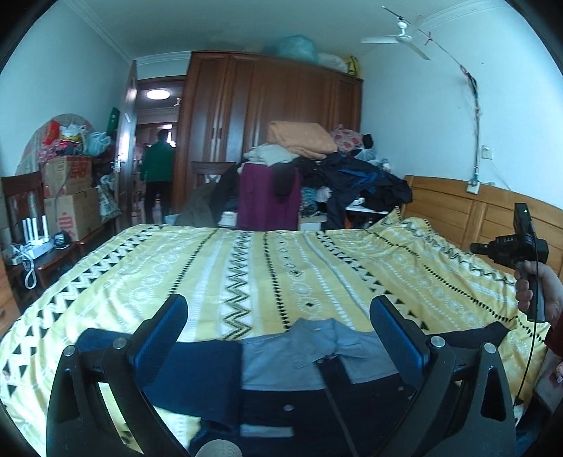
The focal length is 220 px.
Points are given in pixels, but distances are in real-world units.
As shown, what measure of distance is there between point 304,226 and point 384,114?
1.419 meters

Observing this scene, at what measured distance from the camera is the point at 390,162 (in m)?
1.751

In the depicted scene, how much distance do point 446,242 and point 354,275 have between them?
0.643m

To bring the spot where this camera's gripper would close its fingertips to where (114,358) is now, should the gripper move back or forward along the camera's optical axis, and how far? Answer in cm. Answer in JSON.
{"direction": "back", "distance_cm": 7.6}

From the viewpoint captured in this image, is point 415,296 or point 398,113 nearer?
point 415,296

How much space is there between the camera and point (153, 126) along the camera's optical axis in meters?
4.201

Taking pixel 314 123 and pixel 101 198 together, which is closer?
pixel 101 198

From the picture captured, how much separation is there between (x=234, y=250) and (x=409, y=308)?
768 mm

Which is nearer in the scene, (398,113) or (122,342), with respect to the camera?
(122,342)

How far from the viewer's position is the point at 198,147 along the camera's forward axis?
1850 millimetres

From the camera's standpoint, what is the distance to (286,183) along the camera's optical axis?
62.69 inches

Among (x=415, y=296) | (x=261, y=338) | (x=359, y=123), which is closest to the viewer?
(x=261, y=338)

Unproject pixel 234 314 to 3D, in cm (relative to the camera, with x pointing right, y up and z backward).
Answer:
(-12.0, -20.0, -53.7)

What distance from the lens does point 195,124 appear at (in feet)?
5.835

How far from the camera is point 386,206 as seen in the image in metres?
1.524

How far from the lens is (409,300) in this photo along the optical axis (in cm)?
65.3

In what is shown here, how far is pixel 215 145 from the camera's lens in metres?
1.885

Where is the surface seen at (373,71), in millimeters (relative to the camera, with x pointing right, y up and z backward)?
(1029, 1844, -1737)

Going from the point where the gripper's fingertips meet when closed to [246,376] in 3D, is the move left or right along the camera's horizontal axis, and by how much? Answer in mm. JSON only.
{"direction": "left", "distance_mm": 64}

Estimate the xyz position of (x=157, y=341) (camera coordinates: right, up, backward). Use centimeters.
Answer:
(-5.4, -4.5, -7.7)

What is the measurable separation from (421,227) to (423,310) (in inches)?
29.83

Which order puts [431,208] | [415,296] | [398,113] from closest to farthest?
[415,296] → [431,208] → [398,113]

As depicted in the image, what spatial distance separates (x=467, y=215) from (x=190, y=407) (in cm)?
151.8

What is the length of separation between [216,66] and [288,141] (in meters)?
1.197

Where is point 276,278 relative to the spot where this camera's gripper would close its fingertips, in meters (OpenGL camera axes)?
(-0.015, -0.109, -0.639)

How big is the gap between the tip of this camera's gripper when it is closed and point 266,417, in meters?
0.285

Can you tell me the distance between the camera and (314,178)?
167.2cm
